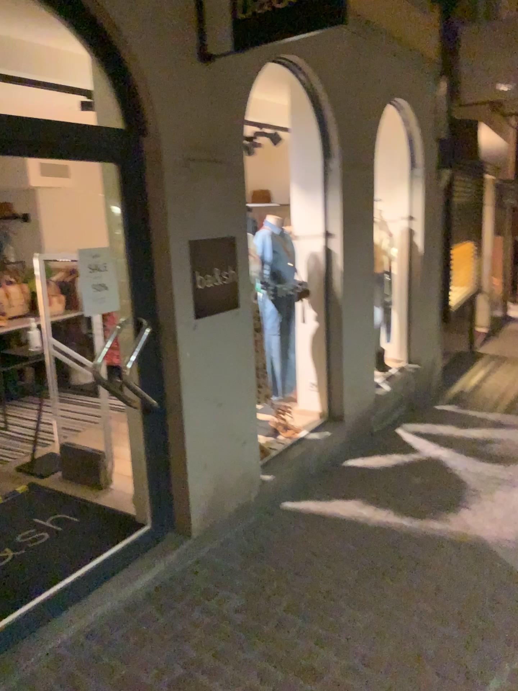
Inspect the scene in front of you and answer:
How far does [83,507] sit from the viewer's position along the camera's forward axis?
3.44 metres

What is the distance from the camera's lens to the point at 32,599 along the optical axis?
2510 millimetres

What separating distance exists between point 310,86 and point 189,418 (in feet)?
8.04

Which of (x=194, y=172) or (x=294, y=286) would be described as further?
(x=294, y=286)

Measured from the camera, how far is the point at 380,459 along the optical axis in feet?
14.8

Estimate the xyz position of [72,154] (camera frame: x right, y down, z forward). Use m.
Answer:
(-0.77, -0.76, 2.39)

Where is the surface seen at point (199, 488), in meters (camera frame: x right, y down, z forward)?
(-0.32, 0.82, 3.12)

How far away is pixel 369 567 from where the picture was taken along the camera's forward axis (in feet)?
9.75

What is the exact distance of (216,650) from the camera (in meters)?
2.34

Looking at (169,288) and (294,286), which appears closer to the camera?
(169,288)

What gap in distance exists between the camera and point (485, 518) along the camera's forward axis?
3531mm

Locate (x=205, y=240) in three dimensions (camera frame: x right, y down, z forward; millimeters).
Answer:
(-273, -505, 2975)

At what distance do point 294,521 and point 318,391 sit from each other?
1.42 meters

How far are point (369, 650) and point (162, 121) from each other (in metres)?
2.45

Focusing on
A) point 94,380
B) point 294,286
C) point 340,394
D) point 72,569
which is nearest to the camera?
point 72,569

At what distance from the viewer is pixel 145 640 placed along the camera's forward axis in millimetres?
2408

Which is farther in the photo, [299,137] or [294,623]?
[299,137]

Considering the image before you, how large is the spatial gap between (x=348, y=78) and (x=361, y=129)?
0.40 m

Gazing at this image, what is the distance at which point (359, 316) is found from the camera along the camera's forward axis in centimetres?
464

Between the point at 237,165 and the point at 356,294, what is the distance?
182 cm

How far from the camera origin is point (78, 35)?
2426 mm

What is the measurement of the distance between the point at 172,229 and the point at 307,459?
2.10 meters

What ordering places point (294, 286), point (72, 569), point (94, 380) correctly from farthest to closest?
point (294, 286) > point (94, 380) > point (72, 569)
